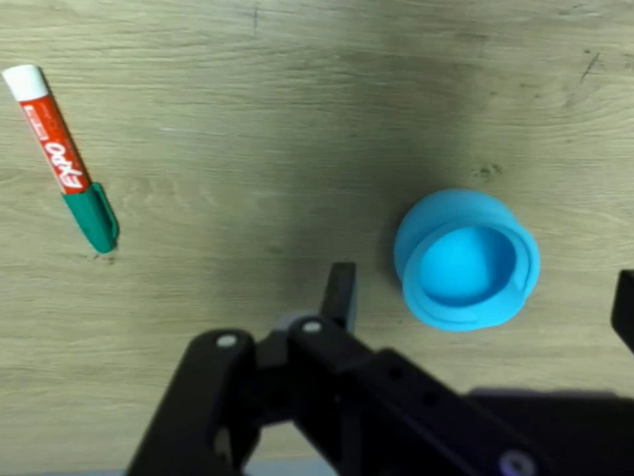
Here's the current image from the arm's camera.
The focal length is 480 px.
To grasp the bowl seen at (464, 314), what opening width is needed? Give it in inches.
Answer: Approximately 4 inches
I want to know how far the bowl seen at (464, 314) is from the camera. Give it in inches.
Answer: Approximately 14 inches
